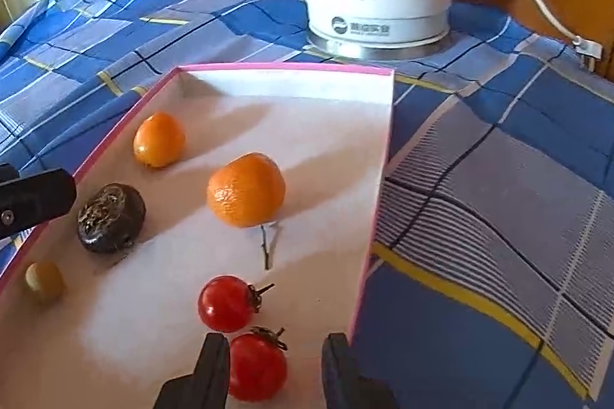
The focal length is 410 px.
1. If the fingers spread to 100 mm, is the orange at pixel (244, 193) narrow enough for them? Answer in JSON.
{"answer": true}
2. Does the small red tomato at pixel (259, 364) need to move down or up in the image so that it reaches the orange at pixel (244, 193)? Answer in JSON.
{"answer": "up"}
3. With respect to the orange at pixel (244, 193), is the small pale yellow fruit at pixel (44, 280) on the right or the left as seen in the photo? Answer in JSON.
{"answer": "left"}
4. Considering only the vertical axis of the image, is the small pale yellow fruit at pixel (44, 280) down or up from the orange at pixel (244, 193)? Answer in JSON.
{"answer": "down"}
5. To reach the small pale yellow fruit at pixel (44, 280), does the small red tomato at pixel (259, 364) need to go left or right, judging by the image? Answer in JSON.
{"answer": "left"}
